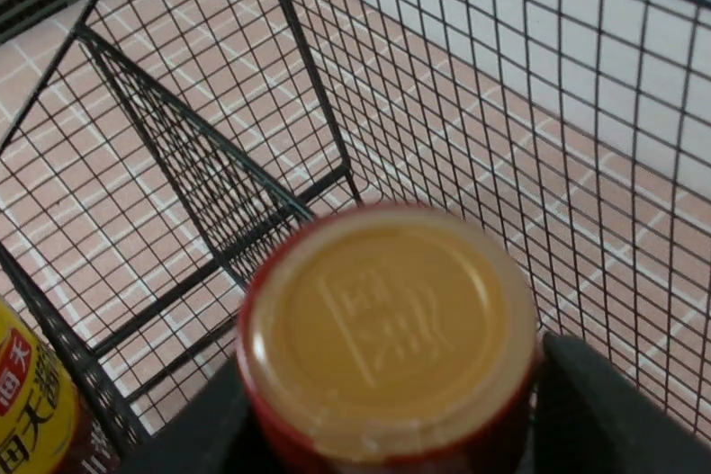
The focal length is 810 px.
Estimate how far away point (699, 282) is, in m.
0.410
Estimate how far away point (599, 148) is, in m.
0.483
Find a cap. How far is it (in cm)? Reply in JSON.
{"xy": [388, 332], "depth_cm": 8.7}
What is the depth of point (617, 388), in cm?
9.6
